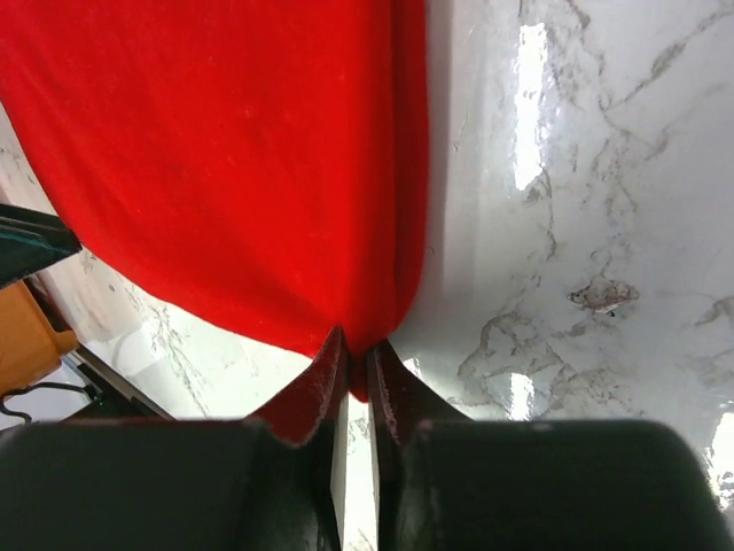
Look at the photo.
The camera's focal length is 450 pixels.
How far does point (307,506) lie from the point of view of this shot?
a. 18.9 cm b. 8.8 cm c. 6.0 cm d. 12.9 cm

c. 6.0 cm

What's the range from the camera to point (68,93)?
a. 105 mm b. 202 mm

b. 202 mm

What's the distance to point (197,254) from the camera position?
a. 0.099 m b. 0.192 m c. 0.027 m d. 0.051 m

b. 0.192 m

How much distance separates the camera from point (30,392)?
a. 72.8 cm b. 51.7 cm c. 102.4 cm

b. 51.7 cm

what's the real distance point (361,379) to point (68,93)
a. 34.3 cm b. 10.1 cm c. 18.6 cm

c. 18.6 cm

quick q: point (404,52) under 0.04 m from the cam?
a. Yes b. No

b. No

